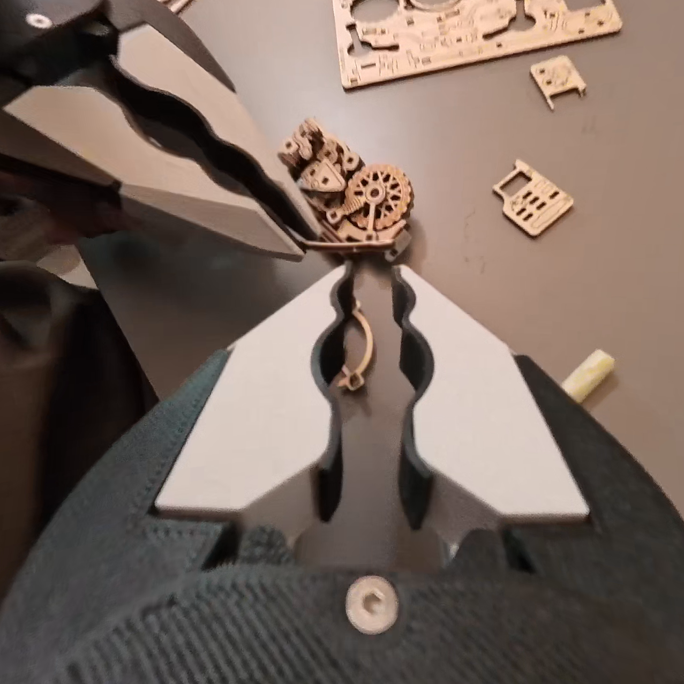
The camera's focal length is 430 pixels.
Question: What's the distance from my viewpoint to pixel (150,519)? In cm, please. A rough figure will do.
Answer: approximately 7 centimeters

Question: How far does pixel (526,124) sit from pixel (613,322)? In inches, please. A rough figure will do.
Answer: approximately 5 inches

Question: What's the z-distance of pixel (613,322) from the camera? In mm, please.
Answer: approximately 181 millimeters

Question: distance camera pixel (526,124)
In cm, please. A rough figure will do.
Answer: approximately 22 centimeters

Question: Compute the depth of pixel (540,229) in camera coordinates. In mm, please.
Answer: approximately 198 millimeters

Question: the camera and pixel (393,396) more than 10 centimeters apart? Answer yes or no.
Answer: yes

